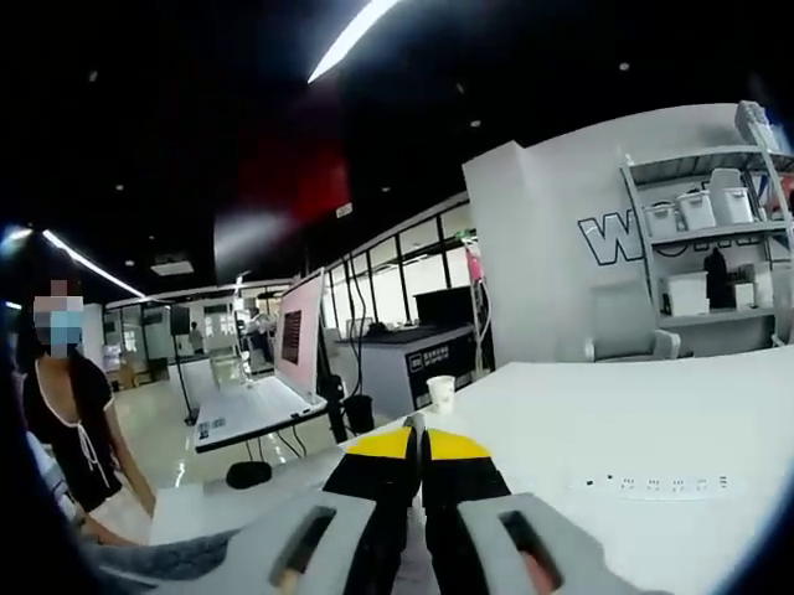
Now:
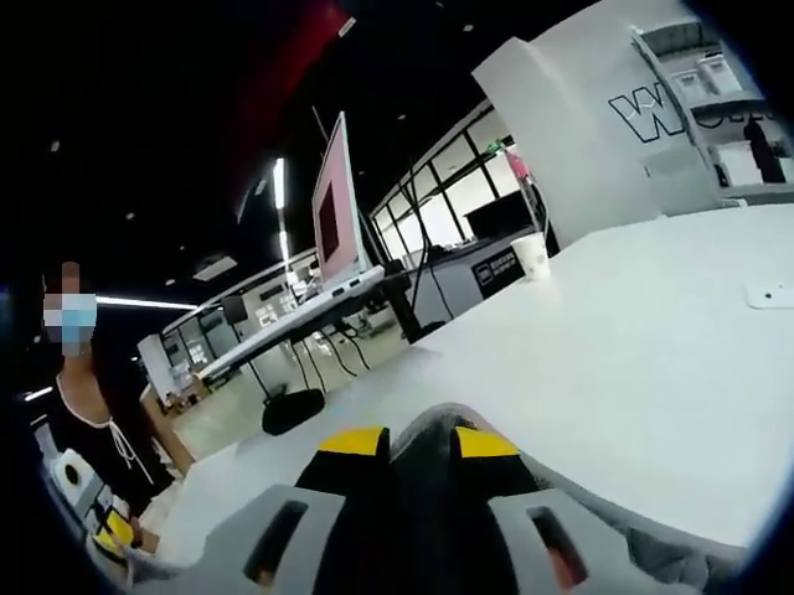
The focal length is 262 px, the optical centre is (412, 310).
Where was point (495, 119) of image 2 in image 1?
[467, 213]
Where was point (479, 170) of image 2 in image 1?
[439, 256]
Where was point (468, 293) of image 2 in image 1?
[397, 375]
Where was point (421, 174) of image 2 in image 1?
[385, 243]
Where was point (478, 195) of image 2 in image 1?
[431, 279]
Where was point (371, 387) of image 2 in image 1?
[305, 472]
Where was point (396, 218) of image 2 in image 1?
[350, 276]
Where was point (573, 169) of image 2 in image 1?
[525, 280]
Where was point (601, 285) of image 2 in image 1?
[477, 438]
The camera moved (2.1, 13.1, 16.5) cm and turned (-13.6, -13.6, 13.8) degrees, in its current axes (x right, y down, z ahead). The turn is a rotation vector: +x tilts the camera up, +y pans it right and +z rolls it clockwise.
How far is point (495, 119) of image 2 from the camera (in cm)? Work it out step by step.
Match in image 1: (467, 213)
Lens distortion: too large to triangulate
Depth ~ 262.7 cm
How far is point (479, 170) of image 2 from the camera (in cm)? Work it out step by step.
Match in image 1: (439, 256)
Lens distortion: too large to triangulate
Depth ~ 332.2 cm
